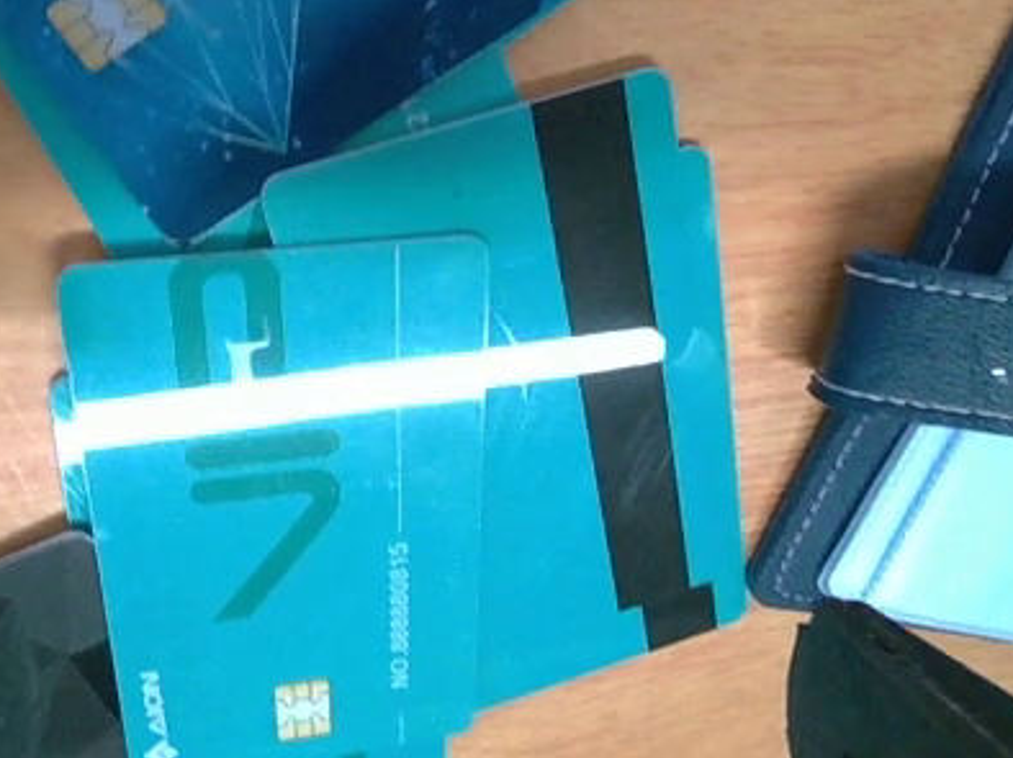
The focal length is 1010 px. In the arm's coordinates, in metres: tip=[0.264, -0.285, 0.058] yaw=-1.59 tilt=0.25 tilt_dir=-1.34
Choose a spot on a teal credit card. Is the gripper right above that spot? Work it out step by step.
Teal credit card: at (284, 517)
Spot straight below the gripper: (329, 419)
Error right in the image: about -0.007 m
Error up in the image: about -0.015 m
Image right, in the arm's axes = (cos(yaw), sin(yaw)) = (cos(-1.59), sin(-1.59)) = (-0.019, -1.000)
Image up, in the arm's axes = (-sin(yaw), cos(yaw)) = (1.000, -0.019)
Move = error right * image right + error up * image up = -0.007 * (-0.019, -1.000) + (-0.015) * (1.000, -0.019) = (-0.015, 0.007) m
New position = tip + move = (0.264, -0.285) + (-0.015, 0.007) = (0.249, -0.278) m
Length of the move = sqrt((-0.015)^2 + 0.007^2) = 0.017 m
Lined up (within 0.02 m)? 0.017 < 0.02, so yes
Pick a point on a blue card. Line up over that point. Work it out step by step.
Blue card: at (608, 548)
Spot straight below the gripper: (329, 419)
Error right in the image: about 0.044 m
Error up in the image: about -0.028 m
Image right, in the arm's axes = (cos(yaw), sin(yaw)) = (cos(-1.59), sin(-1.59)) = (-0.019, -1.000)
Image up, in the arm's axes = (-sin(yaw), cos(yaw)) = (1.000, -0.019)
Move = error right * image right + error up * image up = 0.044 * (-0.019, -1.000) + (-0.028) * (1.000, -0.019) = (-0.029, -0.043) m
New position = tip + move = (0.264, -0.285) + (-0.029, -0.043) = (0.235, -0.328) m
Length of the move = sqrt((-0.029)^2 + (-0.043)^2) = 0.052 m
Lined up to begin with (within 0.02 m)? 0.052 >= 0.02, so no
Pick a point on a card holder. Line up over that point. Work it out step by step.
Card holder: at (957, 343)
Spot straight below the gripper: (329, 419)
Error right in the image: about 0.082 m
Error up in the image: about 0.012 m
Image right, in the arm's axes = (cos(yaw), sin(yaw)) = (cos(-1.59), sin(-1.59)) = (-0.019, -1.000)
Image up, in the arm's axes = (-sin(yaw), cos(yaw)) = (1.000, -0.019)
Move = error right * image right + error up * image up = 0.082 * (-0.019, -1.000) + 0.012 * (1.000, -0.019) = (0.010, -0.082) m
New position = tip + move = (0.264, -0.285) + (0.010, -0.082) = (0.274, -0.367) m
Length of the move = sqrt(0.010^2 + (-0.082)^2) = 0.083 m
Lined up to begin with (within 0.02 m)? 0.083 >= 0.02, so no
